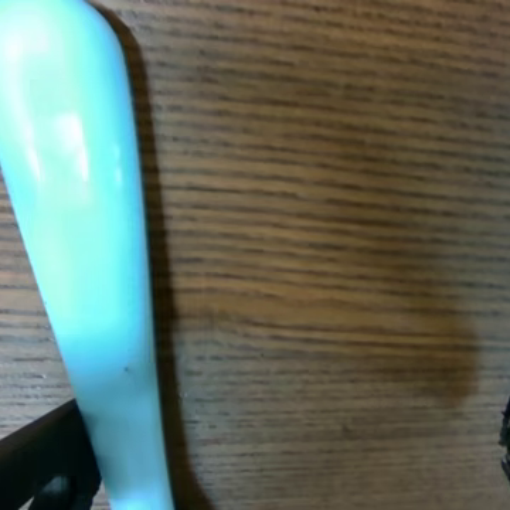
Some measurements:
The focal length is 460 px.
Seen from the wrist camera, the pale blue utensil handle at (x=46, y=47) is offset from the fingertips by 4 cm to the left.
